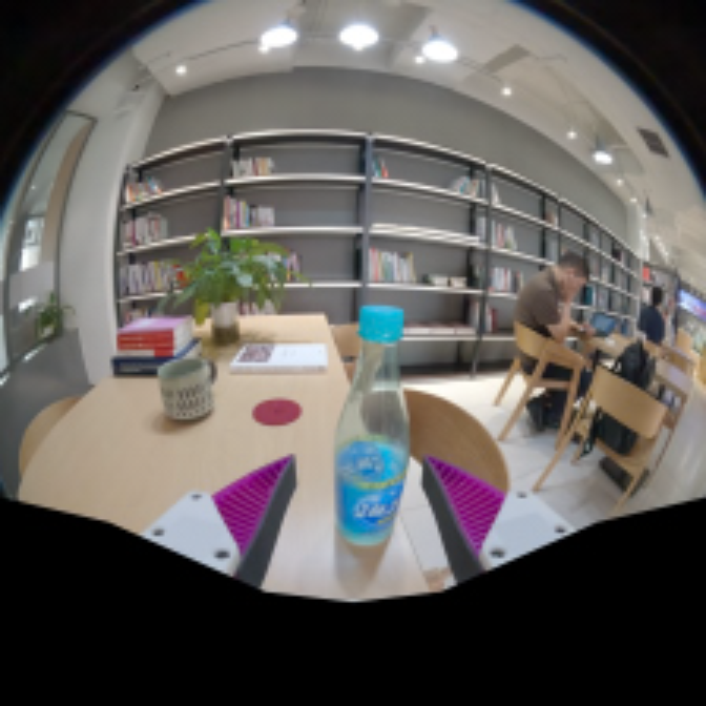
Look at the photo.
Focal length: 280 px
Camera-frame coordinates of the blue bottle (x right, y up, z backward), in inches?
(0.5, -2.0, -7.4)
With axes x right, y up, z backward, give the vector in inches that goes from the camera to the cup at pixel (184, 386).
(-10.8, -2.2, -15.1)
